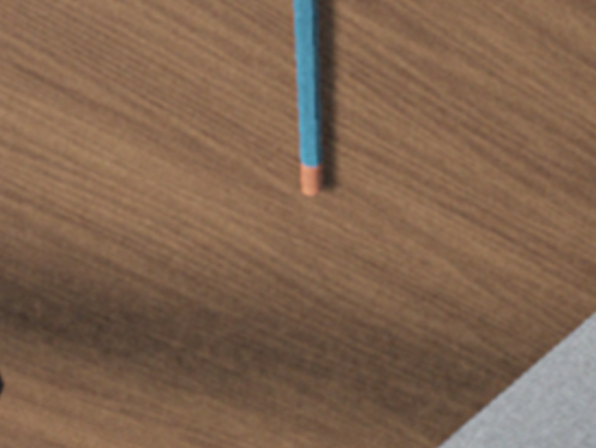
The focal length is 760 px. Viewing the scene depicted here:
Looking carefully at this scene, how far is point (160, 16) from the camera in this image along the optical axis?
0.263 meters

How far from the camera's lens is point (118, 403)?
381mm

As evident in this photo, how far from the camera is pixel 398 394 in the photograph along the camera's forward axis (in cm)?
36.7

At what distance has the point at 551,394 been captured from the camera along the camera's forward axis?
1.595 metres

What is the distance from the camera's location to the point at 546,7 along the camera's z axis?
10.01 inches

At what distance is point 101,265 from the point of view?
328 millimetres

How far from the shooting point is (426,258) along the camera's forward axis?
31.8cm

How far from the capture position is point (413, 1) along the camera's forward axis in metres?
0.255
